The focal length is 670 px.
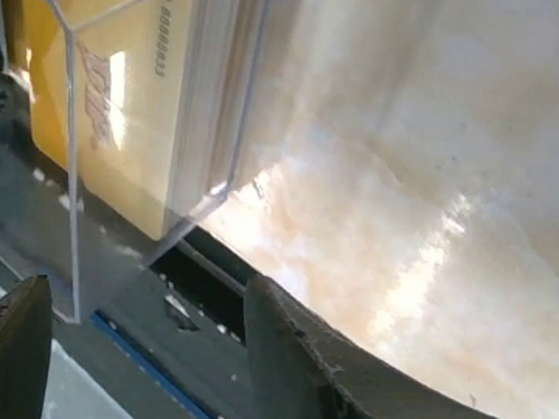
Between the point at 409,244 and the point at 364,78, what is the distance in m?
0.04

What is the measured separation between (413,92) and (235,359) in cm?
13.8

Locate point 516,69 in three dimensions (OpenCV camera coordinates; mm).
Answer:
(43, -26, 134)

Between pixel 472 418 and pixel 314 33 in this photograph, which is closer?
pixel 472 418

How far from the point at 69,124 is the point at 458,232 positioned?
10.0cm

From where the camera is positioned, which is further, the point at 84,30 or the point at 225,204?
the point at 225,204

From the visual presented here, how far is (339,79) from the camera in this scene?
0.16m

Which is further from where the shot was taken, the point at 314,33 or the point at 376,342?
the point at 376,342

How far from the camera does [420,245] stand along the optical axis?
0.562 ft

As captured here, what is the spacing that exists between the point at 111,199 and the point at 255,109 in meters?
0.05

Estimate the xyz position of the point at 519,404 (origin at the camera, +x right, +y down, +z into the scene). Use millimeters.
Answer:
(58, 48, 180)

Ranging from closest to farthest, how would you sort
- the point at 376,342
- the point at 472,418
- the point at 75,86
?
1. the point at 472,418
2. the point at 75,86
3. the point at 376,342

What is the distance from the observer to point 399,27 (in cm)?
14.2

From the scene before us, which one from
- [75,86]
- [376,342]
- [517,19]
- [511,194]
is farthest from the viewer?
[376,342]

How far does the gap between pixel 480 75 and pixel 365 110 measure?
0.03m

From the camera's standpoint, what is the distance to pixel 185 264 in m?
0.25

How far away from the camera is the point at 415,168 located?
15.9cm

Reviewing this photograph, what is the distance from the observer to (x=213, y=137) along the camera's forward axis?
173mm

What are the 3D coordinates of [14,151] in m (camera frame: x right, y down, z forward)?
(-0.114, -0.025, 0.274)

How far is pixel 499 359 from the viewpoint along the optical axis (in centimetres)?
17.6

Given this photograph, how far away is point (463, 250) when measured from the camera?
0.538 feet

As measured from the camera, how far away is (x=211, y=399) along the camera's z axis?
0.28 metres

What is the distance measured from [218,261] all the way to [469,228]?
97 millimetres
